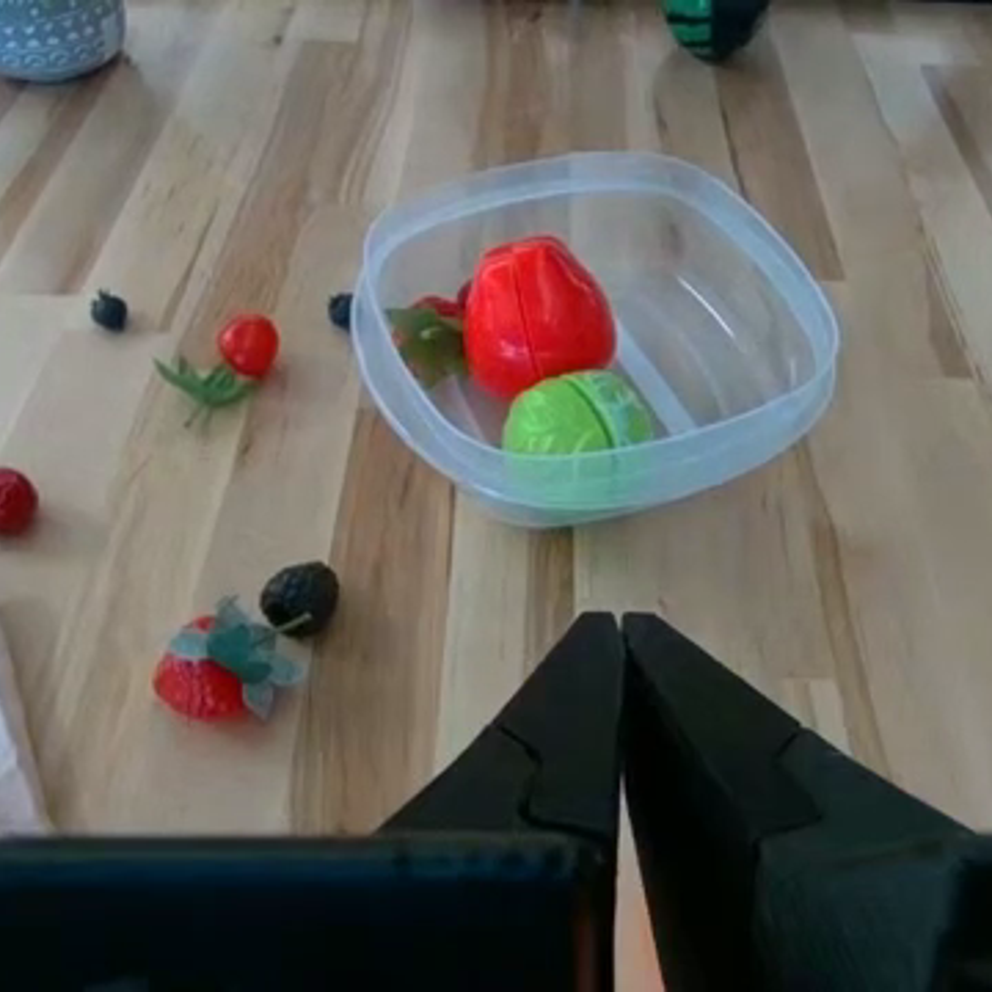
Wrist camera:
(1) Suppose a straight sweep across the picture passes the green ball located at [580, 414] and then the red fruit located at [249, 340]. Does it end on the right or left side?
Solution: left
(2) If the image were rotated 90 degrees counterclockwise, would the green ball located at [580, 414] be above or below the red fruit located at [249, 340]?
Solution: above
